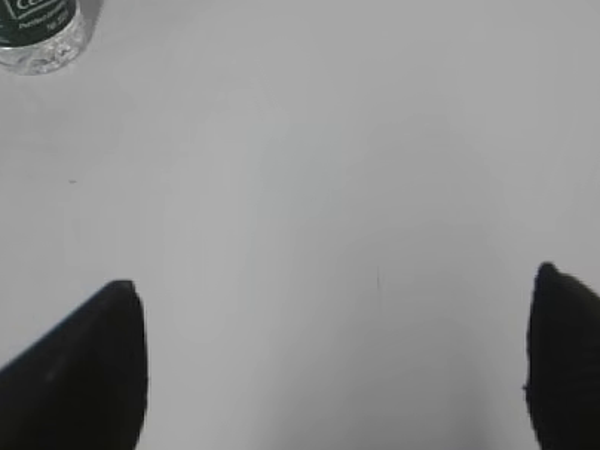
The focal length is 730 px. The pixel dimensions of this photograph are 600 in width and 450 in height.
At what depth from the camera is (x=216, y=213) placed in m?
0.39

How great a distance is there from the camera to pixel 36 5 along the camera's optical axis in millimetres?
403

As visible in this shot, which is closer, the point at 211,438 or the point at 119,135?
the point at 211,438

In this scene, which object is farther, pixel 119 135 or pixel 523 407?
pixel 119 135

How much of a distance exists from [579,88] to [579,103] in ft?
0.04

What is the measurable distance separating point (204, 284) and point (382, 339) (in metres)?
0.09

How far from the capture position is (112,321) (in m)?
0.11

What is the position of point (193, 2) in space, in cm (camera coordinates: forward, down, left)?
(47.4, -14.6, 7.0)

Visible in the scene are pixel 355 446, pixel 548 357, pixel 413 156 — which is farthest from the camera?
pixel 413 156

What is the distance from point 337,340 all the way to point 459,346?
5.8 cm

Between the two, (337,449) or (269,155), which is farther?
(269,155)

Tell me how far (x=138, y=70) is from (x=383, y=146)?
0.518 feet

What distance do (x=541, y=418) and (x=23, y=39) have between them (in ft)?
1.25

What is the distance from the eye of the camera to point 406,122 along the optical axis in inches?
16.47

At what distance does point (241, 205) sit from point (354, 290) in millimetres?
78

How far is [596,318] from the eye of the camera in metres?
0.10

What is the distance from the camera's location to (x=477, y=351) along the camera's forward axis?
1.143 ft

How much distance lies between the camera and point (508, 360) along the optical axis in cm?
34.6

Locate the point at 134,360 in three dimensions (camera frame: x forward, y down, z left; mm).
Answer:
(116, 21, 25)

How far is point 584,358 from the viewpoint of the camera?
0.10 metres

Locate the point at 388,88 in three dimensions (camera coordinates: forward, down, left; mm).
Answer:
(432, -82, -53)

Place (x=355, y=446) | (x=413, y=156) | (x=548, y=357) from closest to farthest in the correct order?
(x=548, y=357) < (x=355, y=446) < (x=413, y=156)

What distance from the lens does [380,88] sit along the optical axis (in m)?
0.43
